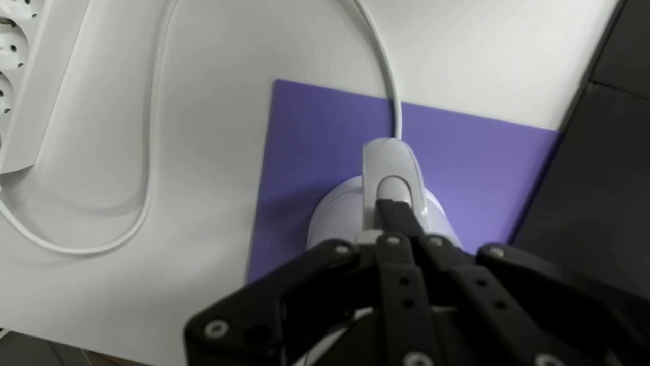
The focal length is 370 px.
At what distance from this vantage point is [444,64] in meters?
0.318

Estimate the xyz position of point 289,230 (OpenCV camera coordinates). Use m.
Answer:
(-0.037, 0.044, 0.366)

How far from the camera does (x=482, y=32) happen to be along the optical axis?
0.310 metres

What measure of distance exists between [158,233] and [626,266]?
454 millimetres

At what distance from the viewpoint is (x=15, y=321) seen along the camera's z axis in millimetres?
413

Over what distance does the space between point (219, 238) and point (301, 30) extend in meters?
0.212

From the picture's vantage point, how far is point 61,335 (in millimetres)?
415

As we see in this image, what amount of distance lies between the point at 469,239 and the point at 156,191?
0.307 meters

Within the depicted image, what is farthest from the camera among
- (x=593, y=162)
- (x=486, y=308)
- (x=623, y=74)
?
(x=593, y=162)

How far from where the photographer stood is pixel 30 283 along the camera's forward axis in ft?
1.309

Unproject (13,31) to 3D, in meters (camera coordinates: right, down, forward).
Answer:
(-0.253, -0.124, 0.302)

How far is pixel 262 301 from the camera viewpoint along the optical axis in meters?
0.095

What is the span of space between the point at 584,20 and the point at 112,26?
1.299ft

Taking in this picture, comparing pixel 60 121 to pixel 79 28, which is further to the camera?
pixel 60 121

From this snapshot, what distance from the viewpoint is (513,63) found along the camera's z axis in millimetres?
315

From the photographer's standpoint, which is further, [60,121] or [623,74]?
[60,121]

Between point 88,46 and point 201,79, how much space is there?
0.103m

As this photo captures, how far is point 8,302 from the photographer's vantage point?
1.334ft

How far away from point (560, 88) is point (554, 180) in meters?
0.080

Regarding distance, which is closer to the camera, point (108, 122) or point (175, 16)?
point (175, 16)

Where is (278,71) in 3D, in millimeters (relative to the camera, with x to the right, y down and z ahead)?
(-42, -99, 327)

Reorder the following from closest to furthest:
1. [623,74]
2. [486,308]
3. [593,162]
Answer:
[486,308]
[623,74]
[593,162]

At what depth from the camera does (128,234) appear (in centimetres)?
37.0
